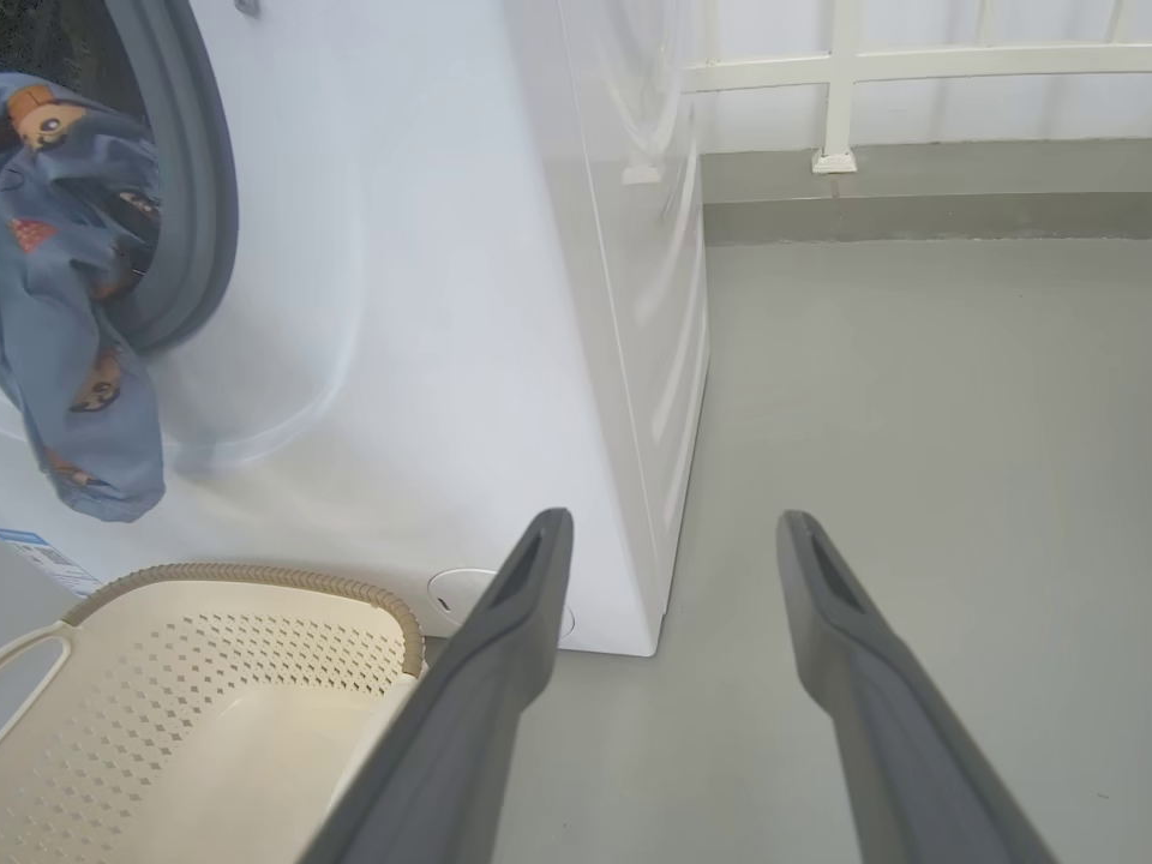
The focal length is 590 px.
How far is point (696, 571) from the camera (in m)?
0.514
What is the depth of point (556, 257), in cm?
22.1
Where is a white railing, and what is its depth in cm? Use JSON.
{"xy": [835, 64], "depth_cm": 86.4}
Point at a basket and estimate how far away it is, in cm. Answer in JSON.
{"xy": [174, 754], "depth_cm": 45.8}
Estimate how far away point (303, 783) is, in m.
0.437
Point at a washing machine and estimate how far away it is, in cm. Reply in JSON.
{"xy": [414, 322], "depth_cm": 25.1}
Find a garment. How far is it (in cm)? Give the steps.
Location: (36, 244)
Opposite edges: (28, 75), (34, 451)
Span in pixels = √((34 - 28)² + (451 - 75)²) = 376 px
Physical span ≈ 17.3 cm
Depth = focal length × physical span / span in pixels = 590 × 17.3 / 376 = 27.1 cm
